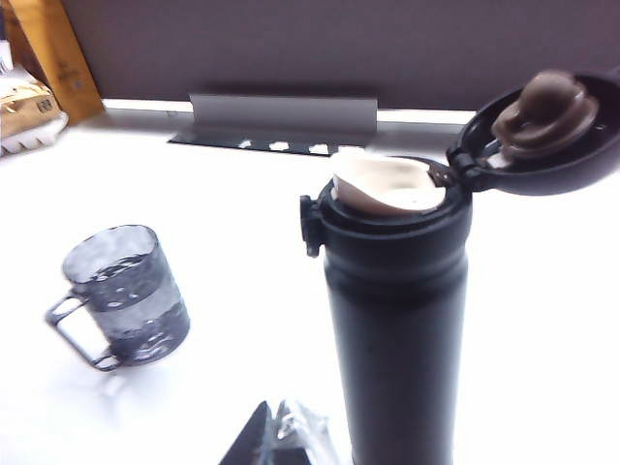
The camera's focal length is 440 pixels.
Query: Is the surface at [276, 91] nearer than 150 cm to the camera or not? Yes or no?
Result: yes
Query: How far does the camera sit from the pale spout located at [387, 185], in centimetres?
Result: around 17.1 cm
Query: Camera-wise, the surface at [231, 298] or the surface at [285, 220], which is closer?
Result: the surface at [231, 298]
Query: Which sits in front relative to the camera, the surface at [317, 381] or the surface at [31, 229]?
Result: the surface at [317, 381]
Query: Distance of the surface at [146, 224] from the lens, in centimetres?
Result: around 57.8 cm
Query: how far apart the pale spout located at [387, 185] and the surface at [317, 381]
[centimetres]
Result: around 22.5 cm
